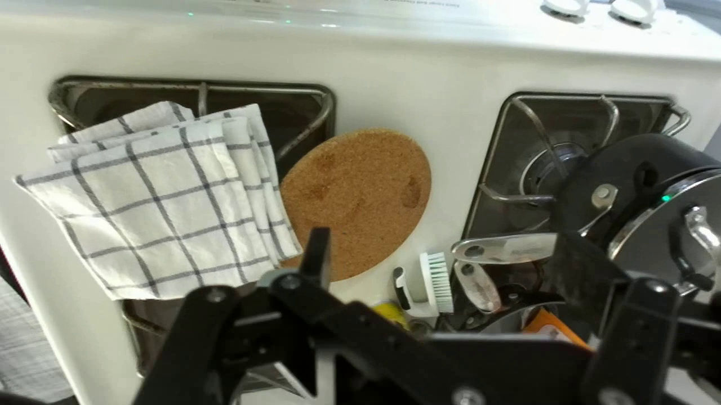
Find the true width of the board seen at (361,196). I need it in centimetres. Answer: 13.7 centimetres
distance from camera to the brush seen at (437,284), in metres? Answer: 0.510 metres
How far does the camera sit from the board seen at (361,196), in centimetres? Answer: 36.9 centimetres
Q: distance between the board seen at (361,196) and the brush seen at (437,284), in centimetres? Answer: 19.9 centimetres
